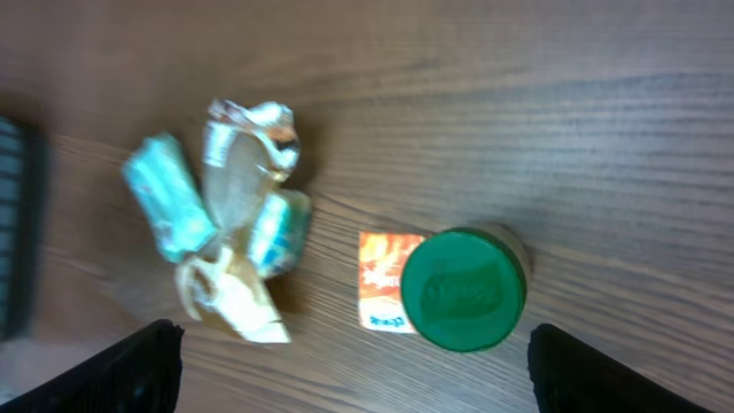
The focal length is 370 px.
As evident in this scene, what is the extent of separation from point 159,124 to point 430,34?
32.5 centimetres

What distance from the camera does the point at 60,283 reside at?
0.534m

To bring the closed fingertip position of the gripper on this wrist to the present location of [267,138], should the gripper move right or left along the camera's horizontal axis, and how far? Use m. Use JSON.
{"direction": "left", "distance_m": 0.077}

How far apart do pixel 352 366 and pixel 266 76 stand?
282 mm

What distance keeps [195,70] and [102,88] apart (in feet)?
0.573

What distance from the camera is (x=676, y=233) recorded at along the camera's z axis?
0.733 ft

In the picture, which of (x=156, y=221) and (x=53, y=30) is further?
(x=53, y=30)

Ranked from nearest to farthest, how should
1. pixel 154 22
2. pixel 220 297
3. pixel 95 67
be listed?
pixel 220 297, pixel 154 22, pixel 95 67

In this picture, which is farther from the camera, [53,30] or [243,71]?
[53,30]

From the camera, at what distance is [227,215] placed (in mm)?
331

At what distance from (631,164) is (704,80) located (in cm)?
5.9

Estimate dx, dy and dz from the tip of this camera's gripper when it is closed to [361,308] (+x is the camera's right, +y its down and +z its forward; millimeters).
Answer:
(-1, 45, 193)

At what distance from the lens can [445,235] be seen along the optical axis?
201mm

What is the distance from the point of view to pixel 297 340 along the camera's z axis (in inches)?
13.73

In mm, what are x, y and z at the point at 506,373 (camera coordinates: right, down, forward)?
(103, 122, 268)

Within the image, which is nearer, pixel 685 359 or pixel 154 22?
pixel 685 359

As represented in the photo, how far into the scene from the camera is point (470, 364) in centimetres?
27.9

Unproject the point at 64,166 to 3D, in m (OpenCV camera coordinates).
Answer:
(-0.424, -0.054, 0.522)

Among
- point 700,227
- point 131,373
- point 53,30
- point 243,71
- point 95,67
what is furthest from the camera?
point 53,30

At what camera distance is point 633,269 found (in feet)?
0.765

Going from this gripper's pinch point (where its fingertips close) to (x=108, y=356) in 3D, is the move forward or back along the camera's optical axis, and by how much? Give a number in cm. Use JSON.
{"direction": "back", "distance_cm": 2.2}

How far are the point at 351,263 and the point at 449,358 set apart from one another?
10.9 cm

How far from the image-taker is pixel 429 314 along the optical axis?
20.6 centimetres

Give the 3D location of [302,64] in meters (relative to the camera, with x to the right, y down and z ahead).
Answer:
(-0.057, -0.129, 0.342)

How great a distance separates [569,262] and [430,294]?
111 millimetres

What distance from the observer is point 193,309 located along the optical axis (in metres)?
0.355

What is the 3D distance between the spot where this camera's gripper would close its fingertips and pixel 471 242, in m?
0.116
